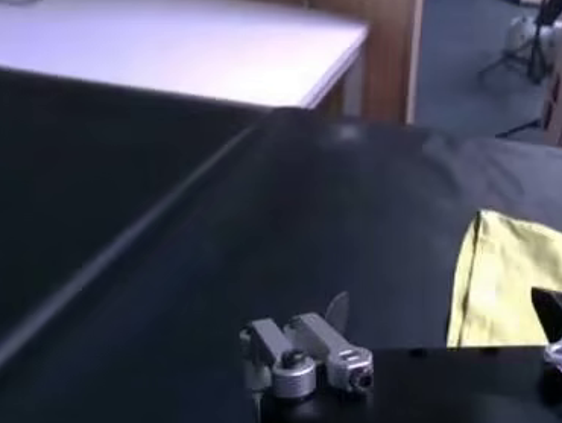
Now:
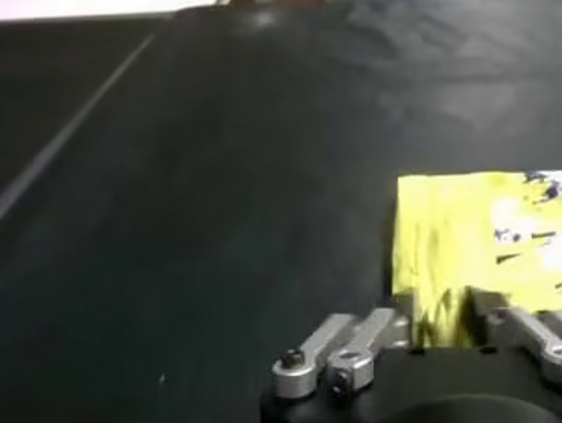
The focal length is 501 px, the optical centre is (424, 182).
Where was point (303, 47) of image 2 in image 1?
[376, 169]
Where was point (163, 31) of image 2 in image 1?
[260, 124]
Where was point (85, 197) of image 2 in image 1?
[155, 276]
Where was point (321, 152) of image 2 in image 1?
[369, 283]
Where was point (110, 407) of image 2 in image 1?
out of view
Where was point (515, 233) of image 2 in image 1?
out of view
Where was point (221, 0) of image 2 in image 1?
[315, 99]
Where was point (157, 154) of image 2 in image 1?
[225, 248]
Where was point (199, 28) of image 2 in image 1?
[291, 129]
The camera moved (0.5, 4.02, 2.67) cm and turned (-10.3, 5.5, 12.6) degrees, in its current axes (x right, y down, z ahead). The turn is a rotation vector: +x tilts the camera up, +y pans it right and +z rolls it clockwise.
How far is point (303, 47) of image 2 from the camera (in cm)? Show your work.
In image 1: (376, 169)
Lens distortion: small
With the camera's turn undone = (376, 169) rotated by (10.3, -5.5, -12.6) degrees = (314, 94)
Disparity in y = 94 - 47 = 47 px
Pixels from centre = 94 - 182 = -88 px
Depth = (focal length * move down - pixels from centre * move ahead) / disparity = (501 * 4.02 - (-88) * 2.67) / 47 = (2014.02 - (-234.96)) / 47 = 2248.98 / 47 = 47.9 cm
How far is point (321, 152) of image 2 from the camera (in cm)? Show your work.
In image 1: (369, 283)
Lens distortion: small
With the camera's turn undone = (369, 283) rotated by (10.3, -5.5, -12.6) degrees = (335, 208)
Disparity in y = 208 - 152 = 56 px
Pixels from centre = 208 - 182 = 26 px
Depth = (focal length * move down - pixels from centre * move ahead) / disparity = (501 * 4.02 - 26 * 2.67) / 56 = (2014.02 - 69.42) / 56 = 1944.6 / 56 = 34.7 cm
